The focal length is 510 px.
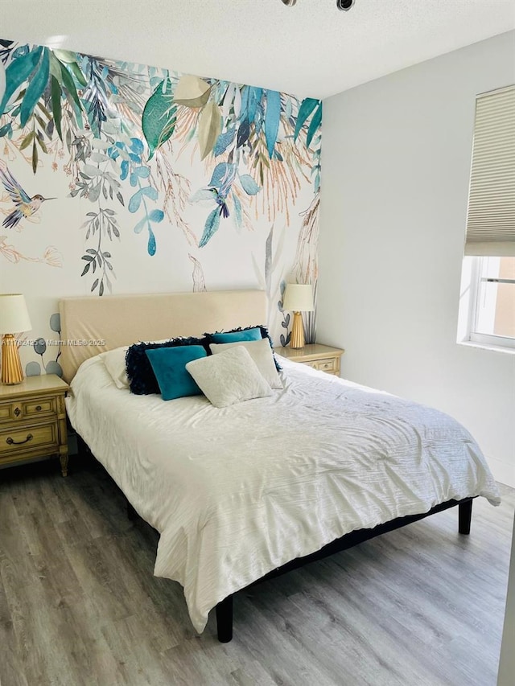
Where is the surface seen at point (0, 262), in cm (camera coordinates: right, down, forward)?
(-169, -53, 334)

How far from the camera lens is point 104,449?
9.36 ft

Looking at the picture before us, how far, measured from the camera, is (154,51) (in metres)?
3.38

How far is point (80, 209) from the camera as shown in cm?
357

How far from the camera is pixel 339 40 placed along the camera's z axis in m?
3.18

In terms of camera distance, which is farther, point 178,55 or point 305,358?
point 305,358

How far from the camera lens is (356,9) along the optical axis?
9.05ft

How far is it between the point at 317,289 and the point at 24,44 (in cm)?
292

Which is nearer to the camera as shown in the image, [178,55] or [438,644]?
[438,644]

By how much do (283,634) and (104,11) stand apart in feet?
10.6

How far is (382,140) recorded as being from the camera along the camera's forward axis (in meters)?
3.97

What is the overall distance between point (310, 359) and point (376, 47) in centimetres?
234

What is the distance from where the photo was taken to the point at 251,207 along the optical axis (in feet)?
14.1

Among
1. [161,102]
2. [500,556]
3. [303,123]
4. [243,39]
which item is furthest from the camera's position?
[303,123]

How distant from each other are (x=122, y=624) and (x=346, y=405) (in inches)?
60.4

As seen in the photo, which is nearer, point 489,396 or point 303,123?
point 489,396

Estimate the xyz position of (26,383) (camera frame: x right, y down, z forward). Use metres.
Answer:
(-1.52, 0.27, 3.36)

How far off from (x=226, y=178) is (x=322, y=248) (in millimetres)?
1114

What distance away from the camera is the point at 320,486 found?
6.99 ft

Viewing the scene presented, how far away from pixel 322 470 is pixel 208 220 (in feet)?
8.38

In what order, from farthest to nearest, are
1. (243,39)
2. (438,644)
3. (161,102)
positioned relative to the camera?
(161,102) > (243,39) > (438,644)

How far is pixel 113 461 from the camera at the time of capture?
106 inches

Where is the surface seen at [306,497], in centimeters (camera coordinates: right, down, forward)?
(20, 63, 208)
